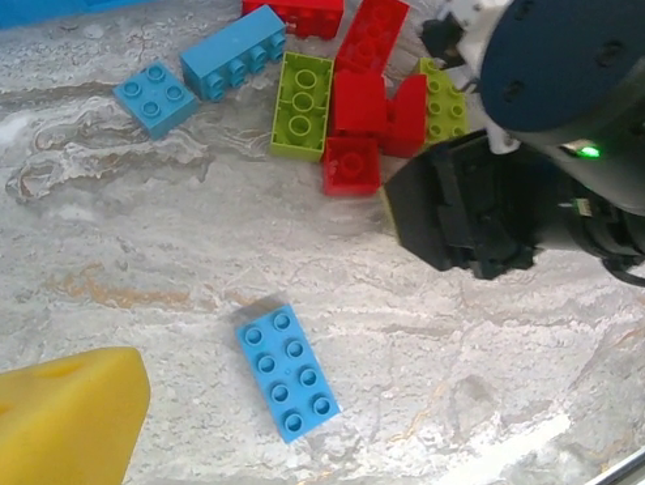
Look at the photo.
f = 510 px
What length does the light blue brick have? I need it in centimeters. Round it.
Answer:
6
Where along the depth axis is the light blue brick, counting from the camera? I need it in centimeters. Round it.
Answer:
27
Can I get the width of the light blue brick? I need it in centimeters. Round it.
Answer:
3
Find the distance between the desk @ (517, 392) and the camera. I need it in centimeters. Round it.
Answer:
32
